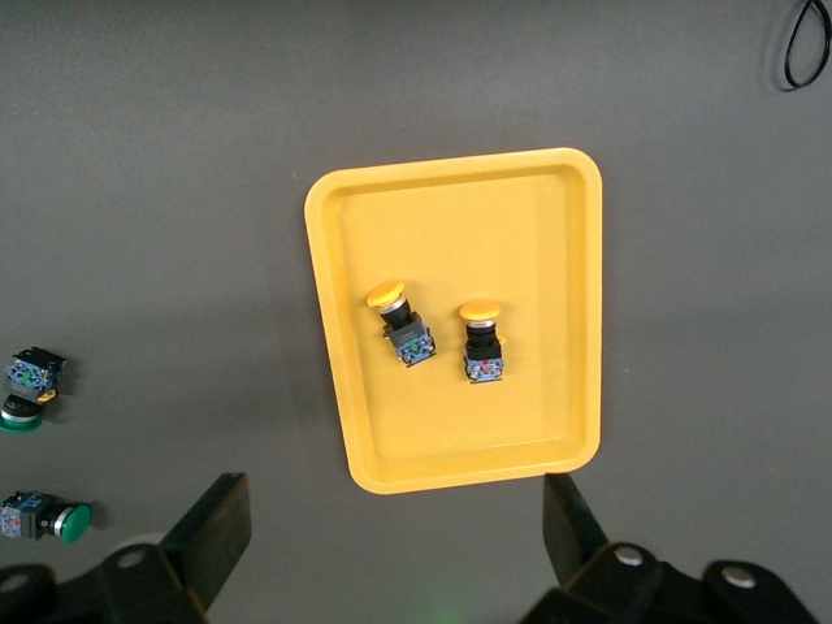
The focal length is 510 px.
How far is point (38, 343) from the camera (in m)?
0.497
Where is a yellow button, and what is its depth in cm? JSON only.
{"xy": [385, 293], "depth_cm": 46.4}
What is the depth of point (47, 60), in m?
0.424
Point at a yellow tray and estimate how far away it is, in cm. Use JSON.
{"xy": [501, 228], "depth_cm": 48.5}
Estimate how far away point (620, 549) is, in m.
0.106
